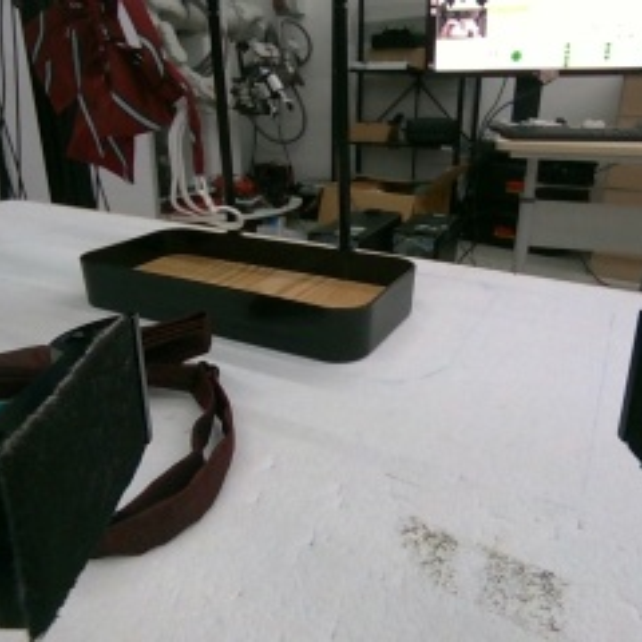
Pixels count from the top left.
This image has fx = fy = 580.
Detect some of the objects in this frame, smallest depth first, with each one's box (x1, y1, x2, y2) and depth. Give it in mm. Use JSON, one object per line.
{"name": "black tray", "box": [80, 227, 415, 361], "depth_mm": 348}
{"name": "red patterned cloth", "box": [24, 0, 203, 182], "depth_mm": 363}
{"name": "cardboard box", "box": [318, 166, 468, 225], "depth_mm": 2706}
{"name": "cardboard box", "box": [366, 48, 425, 70], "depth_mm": 2985}
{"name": "cardboard box", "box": [348, 123, 401, 144], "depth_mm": 3069}

